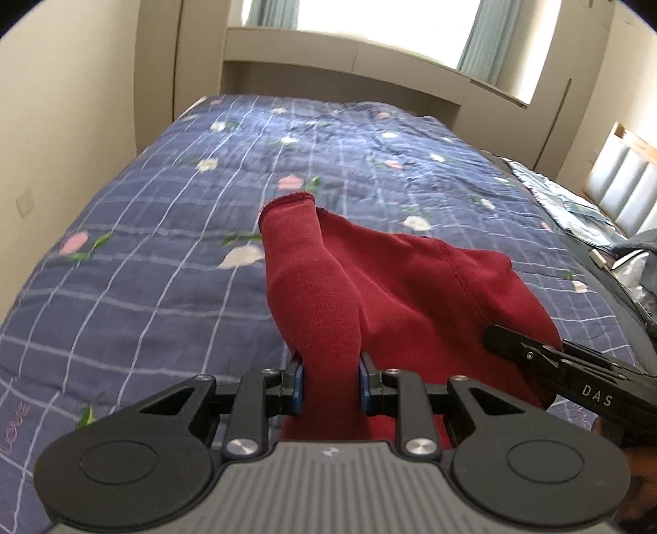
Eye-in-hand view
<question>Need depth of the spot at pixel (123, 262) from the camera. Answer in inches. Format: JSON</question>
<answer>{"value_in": 11.3}</answer>
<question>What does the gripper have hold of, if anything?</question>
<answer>A dark red knit garment</answer>
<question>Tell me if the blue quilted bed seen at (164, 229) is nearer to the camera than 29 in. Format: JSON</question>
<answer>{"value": true}</answer>
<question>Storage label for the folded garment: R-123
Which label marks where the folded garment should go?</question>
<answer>The folded garment should go to R-123.</answer>
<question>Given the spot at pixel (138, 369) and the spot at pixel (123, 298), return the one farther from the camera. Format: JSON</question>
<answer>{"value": "spot at pixel (123, 298)"}</answer>
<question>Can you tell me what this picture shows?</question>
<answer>A black gripper holds a dark red knit garment in front of a bed with a blue, white-lined floral cover, with a bright window behind it.</answer>
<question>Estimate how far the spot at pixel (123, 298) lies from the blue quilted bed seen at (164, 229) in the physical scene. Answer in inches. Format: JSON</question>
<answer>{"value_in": 4.8}</answer>
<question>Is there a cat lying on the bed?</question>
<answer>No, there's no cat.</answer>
